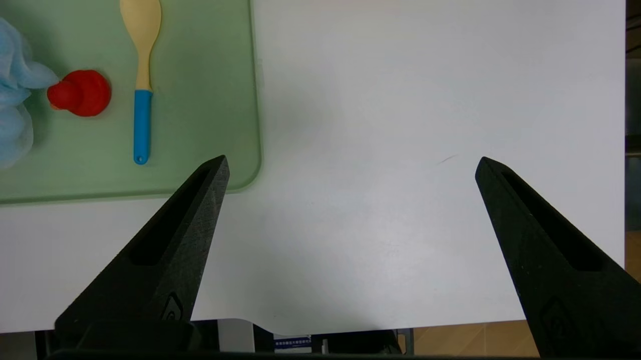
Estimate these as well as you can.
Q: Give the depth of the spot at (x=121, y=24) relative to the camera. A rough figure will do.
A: About 34 cm.
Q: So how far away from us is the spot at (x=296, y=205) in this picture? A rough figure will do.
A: 36 cm or so.
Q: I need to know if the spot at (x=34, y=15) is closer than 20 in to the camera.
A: Yes.
